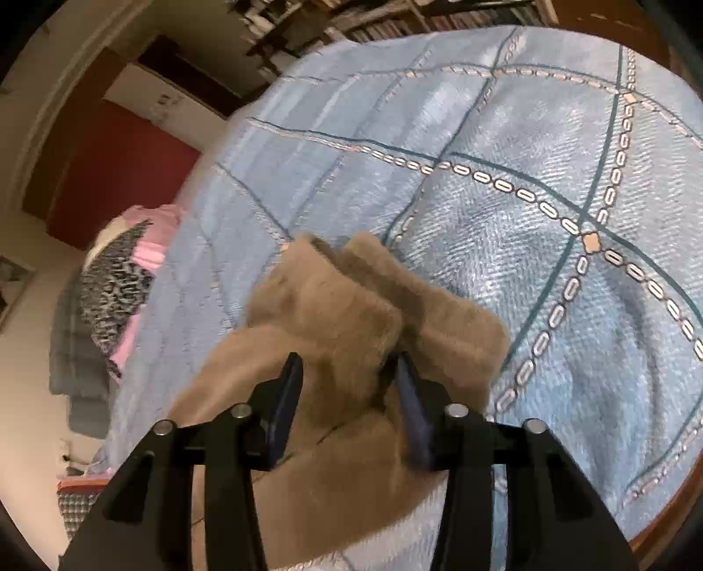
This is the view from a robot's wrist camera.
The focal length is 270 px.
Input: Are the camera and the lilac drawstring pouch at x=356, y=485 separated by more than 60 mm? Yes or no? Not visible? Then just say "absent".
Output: absent
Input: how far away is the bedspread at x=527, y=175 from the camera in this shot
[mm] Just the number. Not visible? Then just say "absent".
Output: 125
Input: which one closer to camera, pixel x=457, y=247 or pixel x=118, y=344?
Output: pixel x=457, y=247
